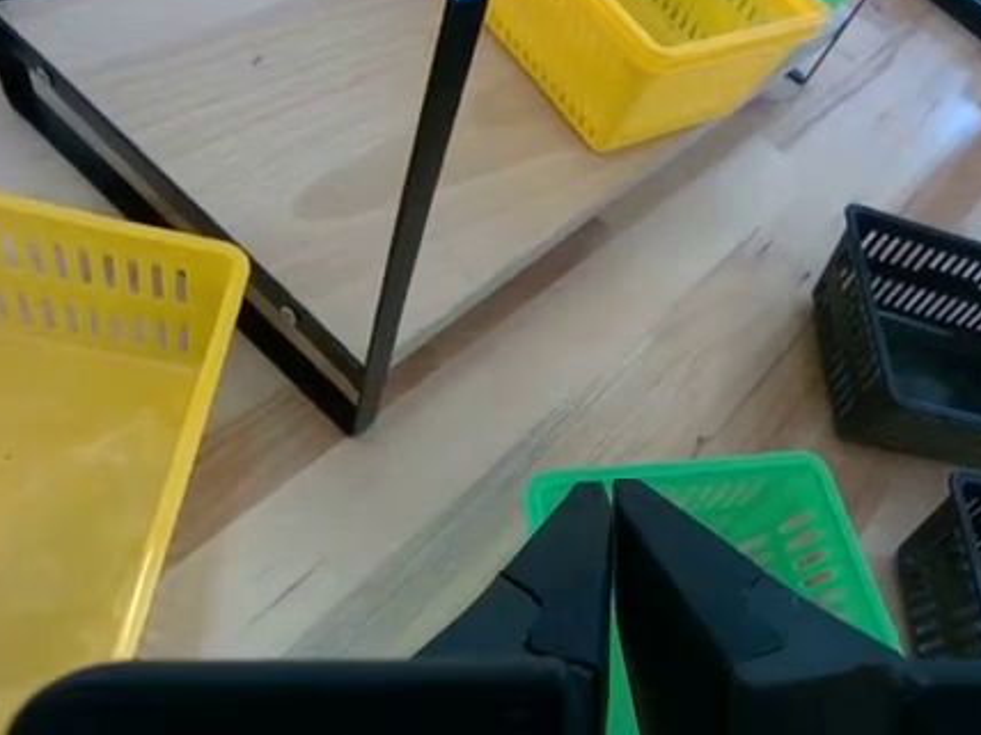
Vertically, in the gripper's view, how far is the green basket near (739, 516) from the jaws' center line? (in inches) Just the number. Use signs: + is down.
3.4
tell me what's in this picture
a dark gripper is over a green basket on a wood-look floor, with yellow and black baskets and a black-framed wooden shelf or table around it.
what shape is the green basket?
rectangular with rounded corners
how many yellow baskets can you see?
two
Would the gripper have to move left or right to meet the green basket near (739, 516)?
right
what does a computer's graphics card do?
it handles the calculations needed to draw images and video on the screen.
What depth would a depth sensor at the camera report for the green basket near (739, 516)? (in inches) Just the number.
11.0
